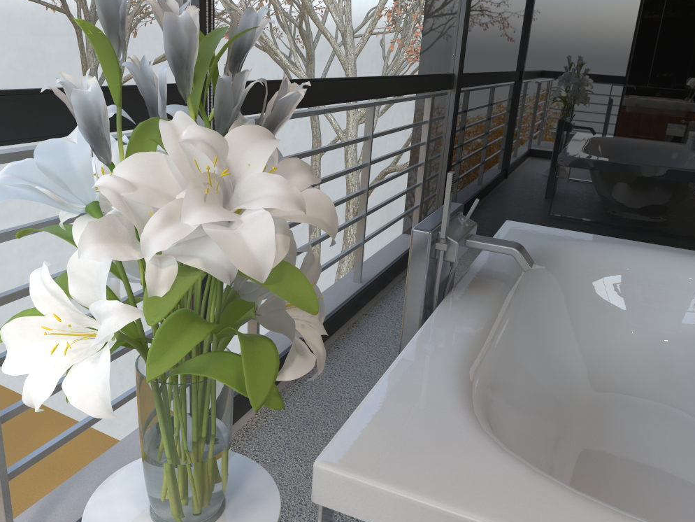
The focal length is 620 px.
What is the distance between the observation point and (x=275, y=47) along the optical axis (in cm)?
1138

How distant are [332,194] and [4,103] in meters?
2.27

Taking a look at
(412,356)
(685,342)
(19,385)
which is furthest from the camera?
(685,342)

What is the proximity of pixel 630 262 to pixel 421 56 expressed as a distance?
13.1 feet

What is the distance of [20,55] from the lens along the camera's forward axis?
231 centimetres

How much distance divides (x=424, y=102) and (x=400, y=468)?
5435 mm

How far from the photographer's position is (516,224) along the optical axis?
8.91 feet

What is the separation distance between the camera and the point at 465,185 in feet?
13.2

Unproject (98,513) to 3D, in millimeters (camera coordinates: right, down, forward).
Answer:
(-387, 393, 967)

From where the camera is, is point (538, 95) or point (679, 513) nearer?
point (679, 513)

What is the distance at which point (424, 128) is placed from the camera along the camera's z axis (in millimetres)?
6207

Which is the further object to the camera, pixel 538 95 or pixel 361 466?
pixel 538 95

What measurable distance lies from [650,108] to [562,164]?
21.8 inches

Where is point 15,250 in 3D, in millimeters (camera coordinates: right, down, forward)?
(-1235, -38, 2300)

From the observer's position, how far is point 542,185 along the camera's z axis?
150 inches

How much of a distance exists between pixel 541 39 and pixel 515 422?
8.67 feet

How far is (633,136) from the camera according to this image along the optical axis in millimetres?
3548

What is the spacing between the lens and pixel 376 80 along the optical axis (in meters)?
2.61

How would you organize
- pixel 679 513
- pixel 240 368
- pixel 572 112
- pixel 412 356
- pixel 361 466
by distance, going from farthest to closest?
pixel 572 112 > pixel 679 513 > pixel 412 356 > pixel 361 466 > pixel 240 368

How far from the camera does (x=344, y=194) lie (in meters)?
3.39

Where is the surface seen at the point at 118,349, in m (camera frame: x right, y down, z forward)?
(-1.42, 0.55, 3.84)

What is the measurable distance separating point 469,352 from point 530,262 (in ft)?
1.51

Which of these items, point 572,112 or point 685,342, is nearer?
point 685,342
